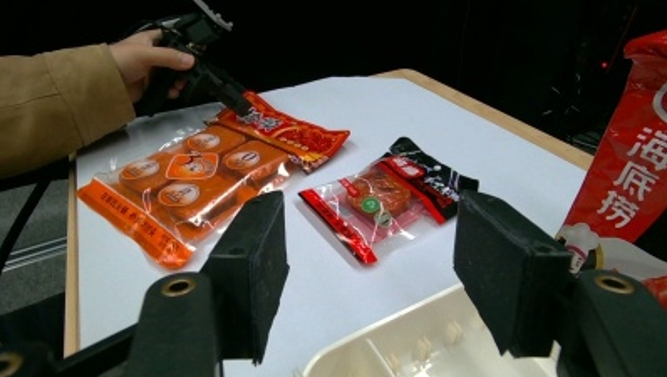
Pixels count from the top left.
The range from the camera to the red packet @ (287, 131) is 0.473 metres.
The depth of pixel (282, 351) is 0.245 metres.
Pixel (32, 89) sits 0.390 metres from the camera.
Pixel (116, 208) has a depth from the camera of 0.354 metres.
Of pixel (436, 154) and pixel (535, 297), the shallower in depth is pixel (535, 297).
